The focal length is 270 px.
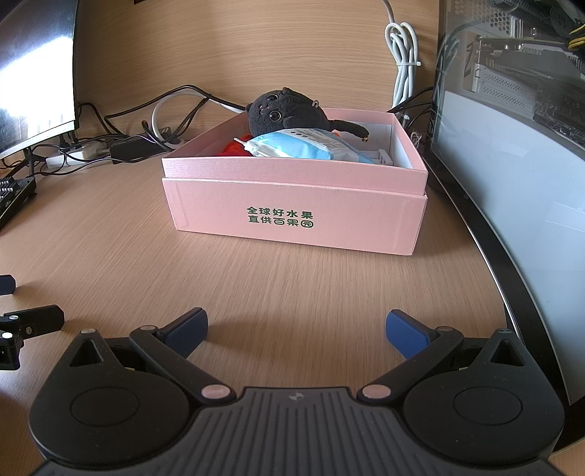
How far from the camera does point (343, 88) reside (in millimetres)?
359

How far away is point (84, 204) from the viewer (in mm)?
279

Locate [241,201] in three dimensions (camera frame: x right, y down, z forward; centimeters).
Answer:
(-4.2, -3.4, 19.9)

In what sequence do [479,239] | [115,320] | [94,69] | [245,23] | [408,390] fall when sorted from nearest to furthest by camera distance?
1. [408,390]
2. [115,320]
3. [479,239]
4. [245,23]
5. [94,69]

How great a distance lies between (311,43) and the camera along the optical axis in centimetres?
32.3

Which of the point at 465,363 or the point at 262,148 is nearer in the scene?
the point at 465,363

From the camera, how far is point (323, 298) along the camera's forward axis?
17.1 centimetres

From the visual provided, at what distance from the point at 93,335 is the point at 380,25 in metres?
0.45

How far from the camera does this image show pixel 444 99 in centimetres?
26.6

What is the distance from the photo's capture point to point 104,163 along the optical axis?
1.313 ft

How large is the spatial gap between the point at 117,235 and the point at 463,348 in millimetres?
274

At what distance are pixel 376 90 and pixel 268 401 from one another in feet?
1.37

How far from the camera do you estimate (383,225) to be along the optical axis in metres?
0.19

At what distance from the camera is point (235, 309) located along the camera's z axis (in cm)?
16.4

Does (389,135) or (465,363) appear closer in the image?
(465,363)

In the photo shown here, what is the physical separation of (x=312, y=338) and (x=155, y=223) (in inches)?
7.32

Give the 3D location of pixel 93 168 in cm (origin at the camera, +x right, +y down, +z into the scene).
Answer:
(-37.0, -14.3, 38.4)

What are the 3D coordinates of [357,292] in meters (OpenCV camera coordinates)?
(0.037, 0.029, 0.175)

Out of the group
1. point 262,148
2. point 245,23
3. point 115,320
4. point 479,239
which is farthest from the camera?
point 245,23

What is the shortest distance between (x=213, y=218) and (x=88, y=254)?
5.12 inches

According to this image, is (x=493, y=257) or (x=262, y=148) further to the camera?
(x=262, y=148)

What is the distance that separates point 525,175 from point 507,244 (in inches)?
1.99

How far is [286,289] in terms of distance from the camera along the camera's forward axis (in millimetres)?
177
